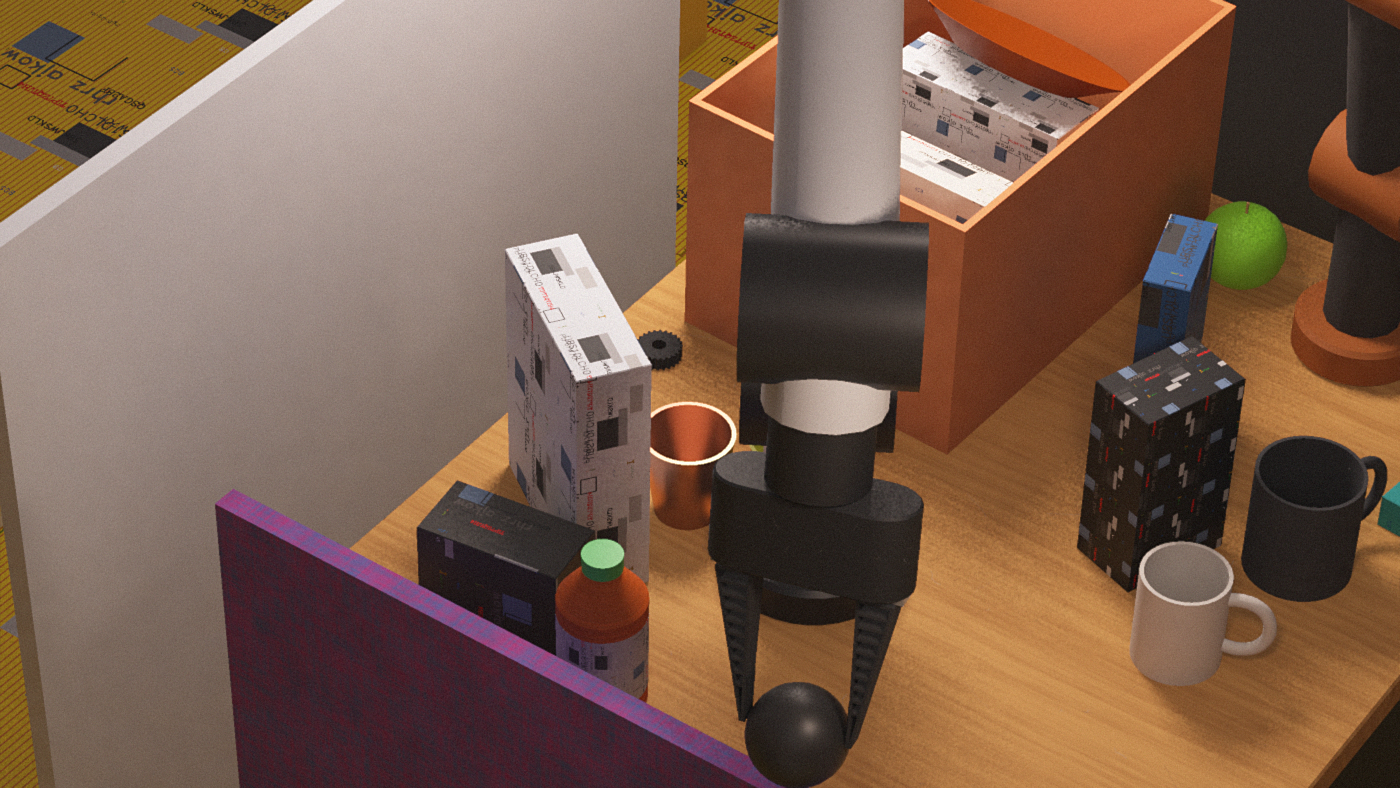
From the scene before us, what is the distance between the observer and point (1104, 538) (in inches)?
111.22

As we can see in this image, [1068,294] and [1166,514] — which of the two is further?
[1068,294]

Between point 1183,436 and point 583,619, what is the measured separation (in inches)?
18.26

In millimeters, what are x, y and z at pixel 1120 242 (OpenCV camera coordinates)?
(339, -122, 3042)

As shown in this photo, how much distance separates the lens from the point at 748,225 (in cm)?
227.1

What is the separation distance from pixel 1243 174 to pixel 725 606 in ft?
3.639

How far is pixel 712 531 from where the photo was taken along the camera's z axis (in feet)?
7.799

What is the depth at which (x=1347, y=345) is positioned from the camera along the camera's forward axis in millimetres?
2999

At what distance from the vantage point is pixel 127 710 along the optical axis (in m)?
3.166

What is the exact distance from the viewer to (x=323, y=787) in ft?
9.200

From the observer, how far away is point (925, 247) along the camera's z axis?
2.258 meters

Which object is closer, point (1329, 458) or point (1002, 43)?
point (1329, 458)

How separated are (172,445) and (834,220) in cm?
94.9

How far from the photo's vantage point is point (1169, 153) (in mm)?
3047

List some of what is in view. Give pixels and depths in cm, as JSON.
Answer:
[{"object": "mug", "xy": [1189, 615], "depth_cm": 270.7}]

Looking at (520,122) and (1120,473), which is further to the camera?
(520,122)

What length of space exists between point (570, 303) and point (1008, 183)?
15.64 inches

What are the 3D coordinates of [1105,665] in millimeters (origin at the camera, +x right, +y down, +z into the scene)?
(297, 199, 2768)
